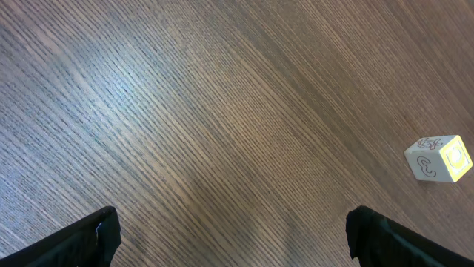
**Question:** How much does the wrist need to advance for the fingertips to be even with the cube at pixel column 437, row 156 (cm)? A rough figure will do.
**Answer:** 10 cm

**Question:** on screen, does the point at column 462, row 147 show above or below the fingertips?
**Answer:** above

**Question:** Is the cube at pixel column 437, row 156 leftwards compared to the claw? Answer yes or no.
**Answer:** no

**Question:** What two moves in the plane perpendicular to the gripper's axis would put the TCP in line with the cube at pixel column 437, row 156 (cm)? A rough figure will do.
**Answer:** 16 cm right; 3 cm down

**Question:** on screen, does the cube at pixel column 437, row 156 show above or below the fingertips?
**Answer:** above

